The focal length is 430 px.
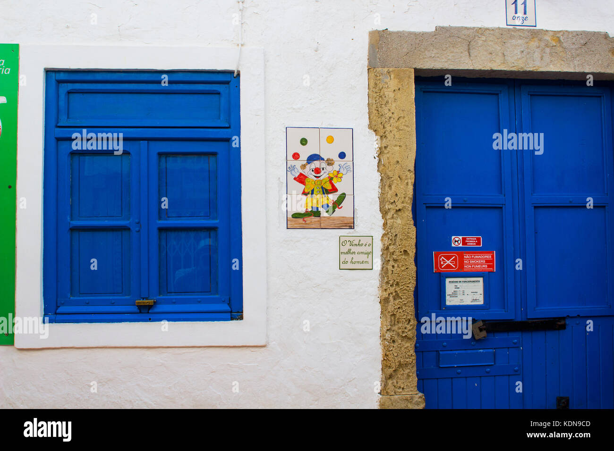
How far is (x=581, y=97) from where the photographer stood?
3.23 m

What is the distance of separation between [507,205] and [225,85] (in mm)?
2151

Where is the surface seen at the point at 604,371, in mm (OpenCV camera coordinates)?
(2170, 1069, 3143)

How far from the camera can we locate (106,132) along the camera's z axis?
281 centimetres

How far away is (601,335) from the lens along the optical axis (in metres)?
3.15

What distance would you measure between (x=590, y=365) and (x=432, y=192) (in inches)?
67.7

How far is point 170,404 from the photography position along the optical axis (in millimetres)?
2742

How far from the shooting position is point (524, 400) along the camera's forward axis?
309 centimetres

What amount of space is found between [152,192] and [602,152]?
326 centimetres

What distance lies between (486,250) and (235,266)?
1.79 metres

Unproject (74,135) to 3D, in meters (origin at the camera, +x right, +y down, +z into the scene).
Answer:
(-1.50, -0.58, 2.79)

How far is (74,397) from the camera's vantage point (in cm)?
271

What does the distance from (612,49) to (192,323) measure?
3.45 metres

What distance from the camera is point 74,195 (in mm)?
2816

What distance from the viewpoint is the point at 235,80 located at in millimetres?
2865

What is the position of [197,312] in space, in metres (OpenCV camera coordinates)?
(-0.71, 0.57, 2.80)

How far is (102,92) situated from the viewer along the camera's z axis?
2844 millimetres

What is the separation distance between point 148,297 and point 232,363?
2.27ft
